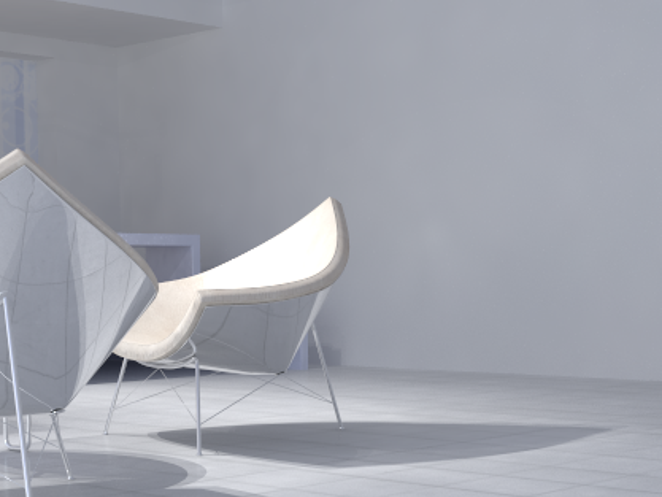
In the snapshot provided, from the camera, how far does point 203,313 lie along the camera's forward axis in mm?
3875

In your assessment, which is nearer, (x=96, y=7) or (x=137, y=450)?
(x=137, y=450)

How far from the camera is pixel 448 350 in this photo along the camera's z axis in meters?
7.43

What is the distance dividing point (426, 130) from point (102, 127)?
256 cm

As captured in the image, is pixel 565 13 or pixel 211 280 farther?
pixel 565 13

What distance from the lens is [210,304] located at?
12.7ft

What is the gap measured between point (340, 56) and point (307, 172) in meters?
0.68

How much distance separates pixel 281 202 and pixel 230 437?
397cm

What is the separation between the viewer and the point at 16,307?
9.43 ft

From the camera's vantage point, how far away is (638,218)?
6.69 metres

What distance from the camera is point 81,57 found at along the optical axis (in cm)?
906

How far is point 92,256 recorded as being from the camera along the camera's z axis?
2925 millimetres

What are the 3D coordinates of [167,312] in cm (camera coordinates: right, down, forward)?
(-54, 21, 462)

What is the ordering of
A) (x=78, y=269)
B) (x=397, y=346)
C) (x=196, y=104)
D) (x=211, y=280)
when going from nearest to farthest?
(x=78, y=269) → (x=211, y=280) → (x=397, y=346) → (x=196, y=104)

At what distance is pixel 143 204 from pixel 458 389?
3.54 m

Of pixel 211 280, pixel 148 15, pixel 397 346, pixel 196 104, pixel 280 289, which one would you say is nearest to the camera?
pixel 280 289

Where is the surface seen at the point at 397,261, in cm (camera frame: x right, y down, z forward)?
(36, 7, 767)

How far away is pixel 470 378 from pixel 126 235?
2132mm

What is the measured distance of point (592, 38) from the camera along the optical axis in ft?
22.6

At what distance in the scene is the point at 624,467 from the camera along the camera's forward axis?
3648 mm

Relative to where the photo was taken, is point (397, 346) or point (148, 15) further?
point (148, 15)

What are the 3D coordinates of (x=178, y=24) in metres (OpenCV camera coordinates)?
(-0.91, -1.32, 8.48)

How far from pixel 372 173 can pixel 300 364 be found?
44.2 inches
